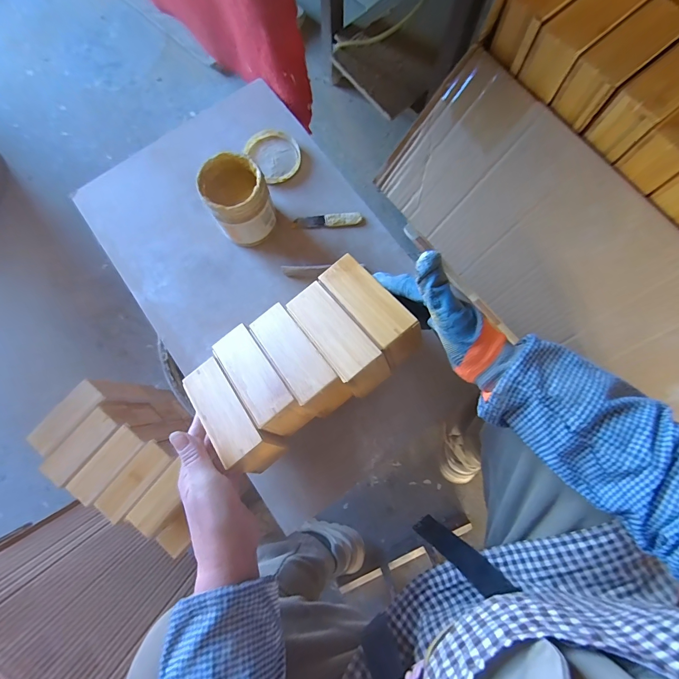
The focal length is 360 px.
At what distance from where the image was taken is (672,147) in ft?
1.15

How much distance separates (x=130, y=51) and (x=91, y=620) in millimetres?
1427

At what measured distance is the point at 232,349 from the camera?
0.42 m

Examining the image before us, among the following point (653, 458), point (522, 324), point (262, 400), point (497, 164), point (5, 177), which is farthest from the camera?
point (5, 177)

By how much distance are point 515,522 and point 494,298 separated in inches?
11.48

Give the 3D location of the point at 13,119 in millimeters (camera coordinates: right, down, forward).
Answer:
(-948, -641, 1035)

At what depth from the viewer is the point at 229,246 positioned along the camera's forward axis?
0.53 meters

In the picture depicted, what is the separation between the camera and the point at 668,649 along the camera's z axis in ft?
0.67

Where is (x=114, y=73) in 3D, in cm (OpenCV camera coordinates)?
(-67.2, -79.6, 106.1)

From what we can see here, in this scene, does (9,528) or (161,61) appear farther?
(161,61)

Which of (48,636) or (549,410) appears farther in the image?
(48,636)

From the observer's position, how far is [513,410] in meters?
0.33

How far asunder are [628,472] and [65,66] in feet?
5.50

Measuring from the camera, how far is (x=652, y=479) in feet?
0.92

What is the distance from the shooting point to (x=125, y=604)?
569 millimetres

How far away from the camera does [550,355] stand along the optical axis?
12.57 inches

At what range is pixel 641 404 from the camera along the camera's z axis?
30.5cm

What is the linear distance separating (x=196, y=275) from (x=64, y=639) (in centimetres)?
54.5

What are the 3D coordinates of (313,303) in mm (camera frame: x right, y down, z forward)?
(-30, -41, 412)

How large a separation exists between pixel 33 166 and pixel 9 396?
2.078ft

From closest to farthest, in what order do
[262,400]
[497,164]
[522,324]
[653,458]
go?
[653,458], [262,400], [497,164], [522,324]

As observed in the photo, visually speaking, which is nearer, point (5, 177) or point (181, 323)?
point (181, 323)

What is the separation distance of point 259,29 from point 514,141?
36.5 cm
